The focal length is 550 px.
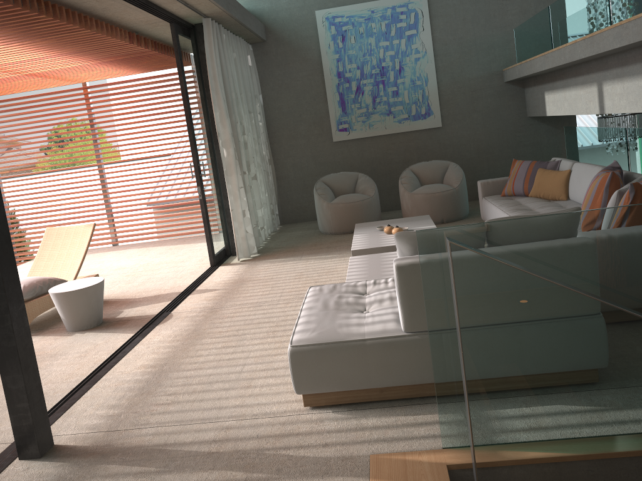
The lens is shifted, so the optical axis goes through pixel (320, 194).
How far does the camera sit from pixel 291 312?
4.58m

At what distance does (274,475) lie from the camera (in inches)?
94.7

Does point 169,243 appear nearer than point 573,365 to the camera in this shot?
No

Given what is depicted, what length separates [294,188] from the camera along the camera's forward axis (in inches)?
356

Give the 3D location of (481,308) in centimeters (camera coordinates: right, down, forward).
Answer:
(68, 48, 233)

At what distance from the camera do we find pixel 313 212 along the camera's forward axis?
29.7 feet

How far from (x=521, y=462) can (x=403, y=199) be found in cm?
542

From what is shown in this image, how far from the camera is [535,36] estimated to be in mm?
7380

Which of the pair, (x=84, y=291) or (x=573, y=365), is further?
(x=84, y=291)

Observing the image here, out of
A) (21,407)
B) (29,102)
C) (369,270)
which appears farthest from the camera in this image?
(29,102)

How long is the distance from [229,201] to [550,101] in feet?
14.5

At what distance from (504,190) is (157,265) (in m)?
4.49

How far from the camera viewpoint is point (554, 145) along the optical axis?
8.58m

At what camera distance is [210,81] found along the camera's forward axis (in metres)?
6.56

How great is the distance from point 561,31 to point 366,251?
3.52 metres

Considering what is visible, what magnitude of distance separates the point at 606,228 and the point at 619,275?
0.20 m

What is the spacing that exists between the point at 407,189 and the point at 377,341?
4.89m

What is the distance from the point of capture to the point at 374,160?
8.86 m

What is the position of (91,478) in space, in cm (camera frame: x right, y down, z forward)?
(-107, 133, 258)

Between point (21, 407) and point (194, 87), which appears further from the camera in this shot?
point (194, 87)

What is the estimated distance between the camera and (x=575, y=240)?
7.41 feet

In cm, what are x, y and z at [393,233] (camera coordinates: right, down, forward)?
(75, 42, 577)

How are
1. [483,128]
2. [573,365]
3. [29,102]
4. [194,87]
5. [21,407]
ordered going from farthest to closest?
[29,102]
[483,128]
[194,87]
[21,407]
[573,365]
